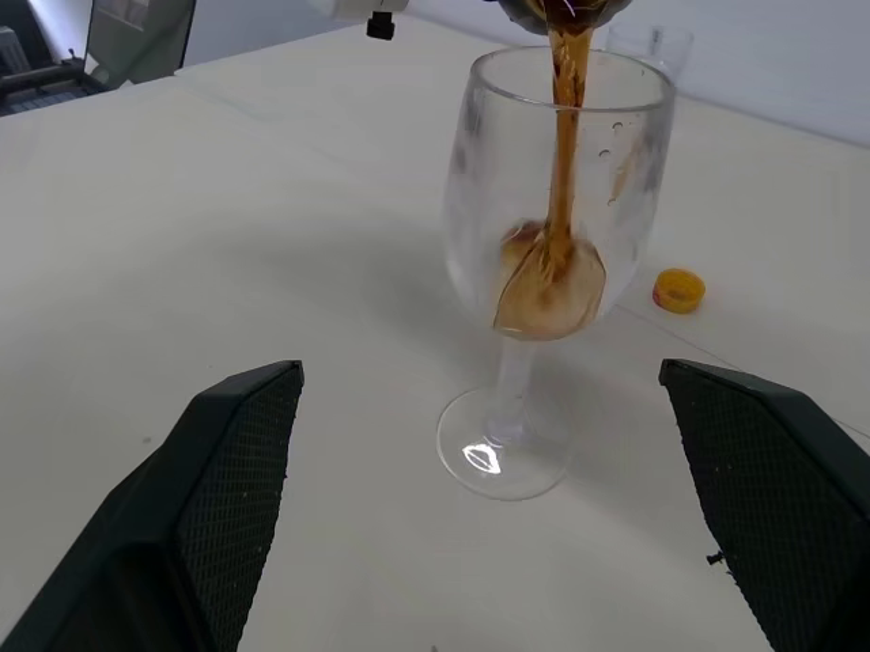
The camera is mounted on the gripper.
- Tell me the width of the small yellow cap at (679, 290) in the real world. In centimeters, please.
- approx. 3.0 cm
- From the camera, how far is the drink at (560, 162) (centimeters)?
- approx. 14.2 cm
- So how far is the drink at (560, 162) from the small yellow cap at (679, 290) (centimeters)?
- approx. 23.9 cm
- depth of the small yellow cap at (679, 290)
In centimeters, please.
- approx. 34.3 cm
